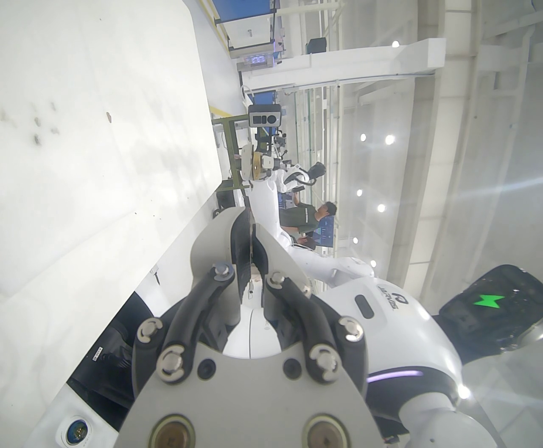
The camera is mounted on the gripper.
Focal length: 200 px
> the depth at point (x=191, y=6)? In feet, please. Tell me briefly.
7.8 feet.
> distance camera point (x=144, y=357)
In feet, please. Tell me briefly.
About 0.2 feet.
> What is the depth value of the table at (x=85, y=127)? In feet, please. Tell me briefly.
Depth: 0.8 feet.
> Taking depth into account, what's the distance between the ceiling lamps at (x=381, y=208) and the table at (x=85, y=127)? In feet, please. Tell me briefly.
About 17.5 feet, straight-line.
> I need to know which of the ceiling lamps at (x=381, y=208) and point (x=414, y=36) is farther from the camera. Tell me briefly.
The ceiling lamps at (x=381, y=208), by depth.
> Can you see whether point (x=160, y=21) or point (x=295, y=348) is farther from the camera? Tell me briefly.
Point (x=160, y=21).
